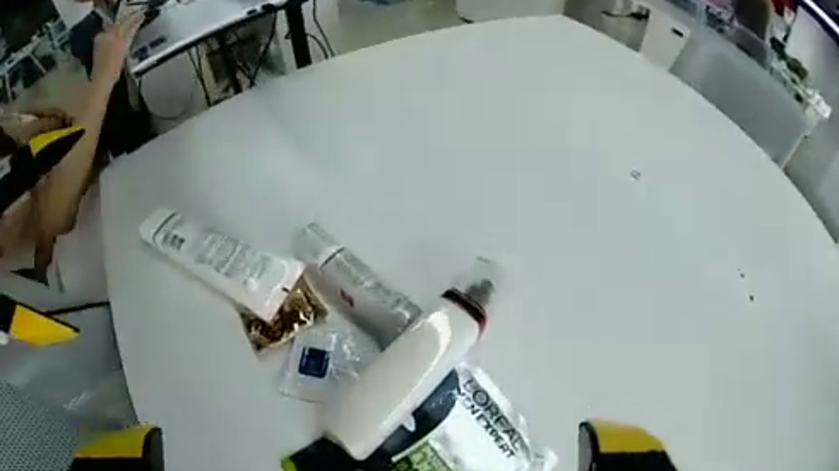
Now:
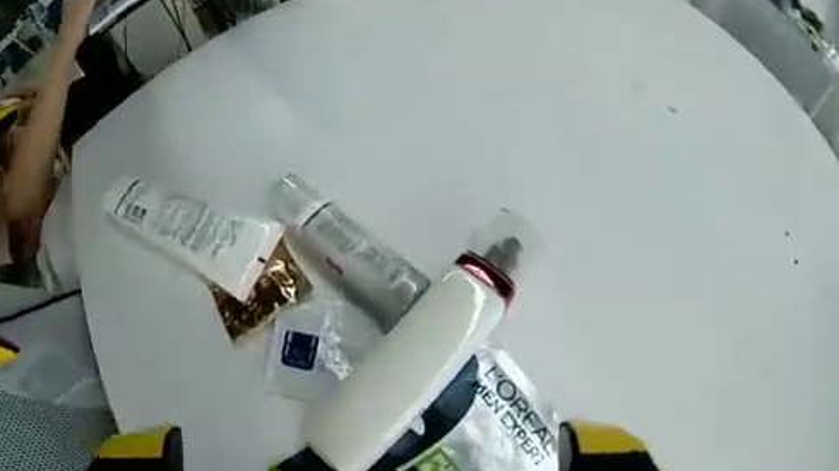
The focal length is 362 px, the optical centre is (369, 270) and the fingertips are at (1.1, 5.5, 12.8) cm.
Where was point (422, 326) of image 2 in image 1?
[411, 344]
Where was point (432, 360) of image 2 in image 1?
[422, 367]
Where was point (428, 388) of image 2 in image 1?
[418, 389]
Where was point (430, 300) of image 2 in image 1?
[419, 325]
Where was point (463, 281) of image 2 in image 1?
[446, 311]
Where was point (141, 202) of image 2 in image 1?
[179, 232]
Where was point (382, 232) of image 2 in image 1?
[386, 271]
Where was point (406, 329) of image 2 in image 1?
[398, 347]
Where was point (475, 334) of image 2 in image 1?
[454, 352]
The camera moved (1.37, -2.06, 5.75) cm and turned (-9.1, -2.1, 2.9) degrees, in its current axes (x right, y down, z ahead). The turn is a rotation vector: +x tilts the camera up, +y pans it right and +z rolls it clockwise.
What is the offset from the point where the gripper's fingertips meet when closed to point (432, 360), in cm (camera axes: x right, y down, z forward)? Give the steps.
Same point in image 1: (422, 367)
Lens distortion: small
Corrected for the turn = (422, 367) rotated by (9.1, 2.1, -2.9) degrees = (437, 305)
Disparity in y = 305 − 360 = -55 px
Pixels from centre = 305 − 270 = 35 px
Depth = (focal length × move down − pixels from centre × move ahead) ÷ disparity = (362 × (-2.06) − 35 × 5.75) ÷ (-55) = (-745.72 − 201.25) ÷ (-55) = -946.97 ÷ (-55) = 17.2 cm
Right of the camera ≈ 3.1 cm
Down from the camera ≈ 4.4 cm
Offset = (right, down, depth) − fingertips = (3.1, 4.4, 17.2) − (1.1, 5.5, 12.8) = (2.0, -1.1, 4.4) cm
Between the fingers? no
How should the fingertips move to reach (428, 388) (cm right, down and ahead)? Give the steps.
Same point in image 1: (418, 389)
Lens distortion: small
Corrected for the turn = (418, 389) rotated by (9.1, 2.1, -2.9) degrees = (434, 326)
Disparity in y = 326 − 388 = -62 px
Pixels from centre = 326 − 270 = 56 px
Depth = (focal length × move down − pixels from centre × move ahead) ÷ disparity = (362 × (-2.06) − 56 × 5.75) ÷ (-62) = (-745.72 − 322) ÷ (-62) = -1067.72 ÷ (-62) = 17.2 cm
Right of the camera ≈ 3.0 cm
Down from the camera ≈ 5.9 cm
Offset = (right, down, depth) − fingertips = (3.0, 5.9, 17.2) − (1.1, 5.5, 12.8) = (1.9, 0.4, 4.4) cm
Between the fingers? no
